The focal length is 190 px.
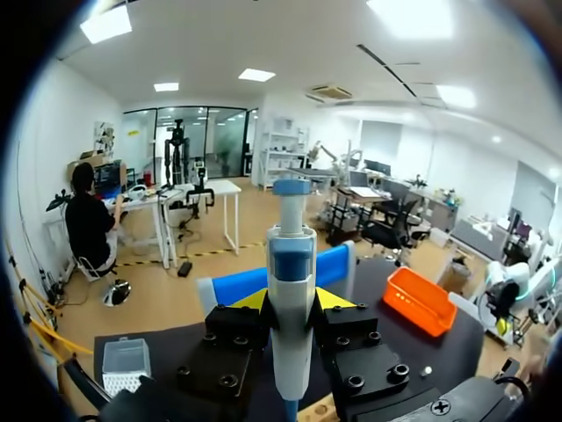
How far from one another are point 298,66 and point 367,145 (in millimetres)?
3868

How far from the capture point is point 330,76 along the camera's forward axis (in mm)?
2522

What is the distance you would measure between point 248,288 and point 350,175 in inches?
88.25

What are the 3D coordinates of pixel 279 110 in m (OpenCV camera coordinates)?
(-0.275, -2.817, 4.197)

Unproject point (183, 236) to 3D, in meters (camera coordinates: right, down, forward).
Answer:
(-1.419, 0.222, 2.175)

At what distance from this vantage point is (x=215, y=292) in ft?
0.727

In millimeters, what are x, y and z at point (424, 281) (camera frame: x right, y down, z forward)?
(496, 228, 533)

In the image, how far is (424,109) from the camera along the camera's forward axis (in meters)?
2.472

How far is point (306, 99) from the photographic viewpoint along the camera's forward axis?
4315 millimetres

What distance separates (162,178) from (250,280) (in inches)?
222.81

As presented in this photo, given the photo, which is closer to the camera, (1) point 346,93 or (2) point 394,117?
(1) point 346,93

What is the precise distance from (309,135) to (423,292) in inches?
196.00

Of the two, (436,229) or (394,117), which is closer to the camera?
(436,229)

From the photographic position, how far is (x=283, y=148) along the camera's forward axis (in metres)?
4.580

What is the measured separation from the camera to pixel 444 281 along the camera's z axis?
1582 mm

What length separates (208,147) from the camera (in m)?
4.846

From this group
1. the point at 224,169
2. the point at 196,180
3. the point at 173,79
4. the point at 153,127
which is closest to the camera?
the point at 196,180

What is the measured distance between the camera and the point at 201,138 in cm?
463.7

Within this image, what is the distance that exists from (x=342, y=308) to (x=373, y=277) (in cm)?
70.0

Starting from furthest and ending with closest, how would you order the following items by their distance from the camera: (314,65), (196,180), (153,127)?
(153,127)
(314,65)
(196,180)

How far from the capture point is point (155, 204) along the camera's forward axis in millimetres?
1280

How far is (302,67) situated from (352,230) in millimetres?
2812

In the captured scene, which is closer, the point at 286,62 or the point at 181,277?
the point at 181,277
